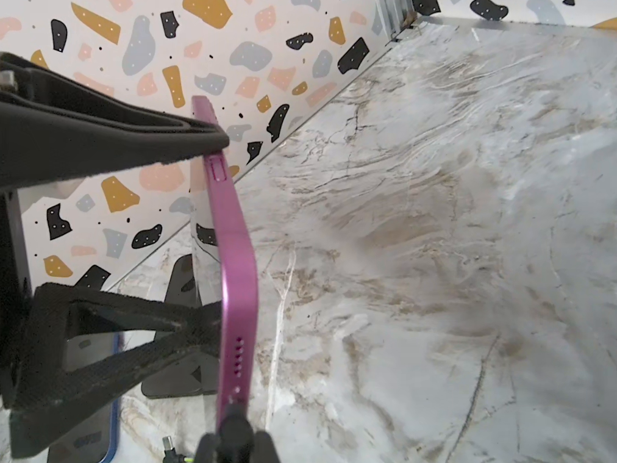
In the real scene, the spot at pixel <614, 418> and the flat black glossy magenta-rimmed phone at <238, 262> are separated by 24.9 cm, point to point.
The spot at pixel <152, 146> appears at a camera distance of 11.2 cm.
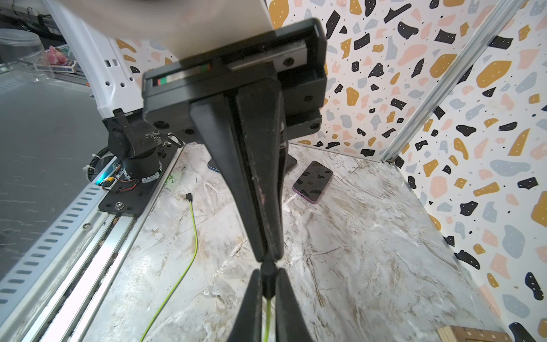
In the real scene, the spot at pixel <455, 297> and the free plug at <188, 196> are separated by 59.3 cm, point to point.
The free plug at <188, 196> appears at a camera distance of 40.5 cm.
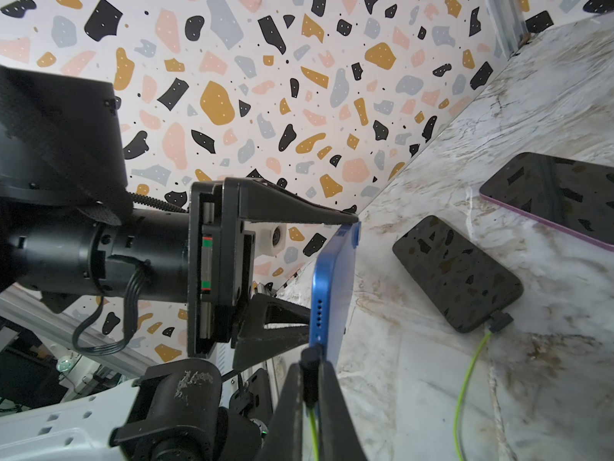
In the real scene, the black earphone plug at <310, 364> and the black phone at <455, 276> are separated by 24.0 cm, point to point.
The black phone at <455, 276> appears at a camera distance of 27.0 cm.
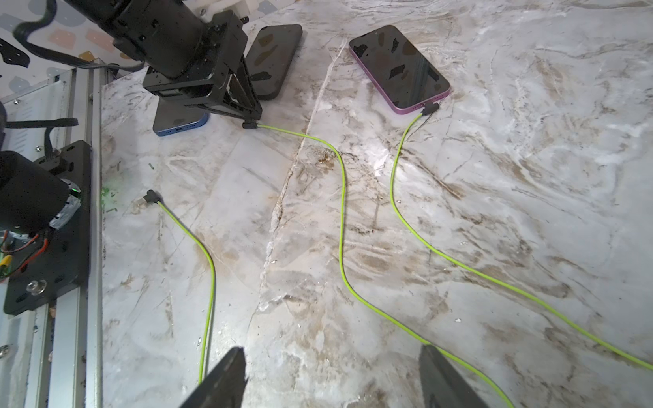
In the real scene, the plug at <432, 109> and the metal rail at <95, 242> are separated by 38.0 cm, point to point.
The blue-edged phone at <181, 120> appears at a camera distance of 34.6 cm.
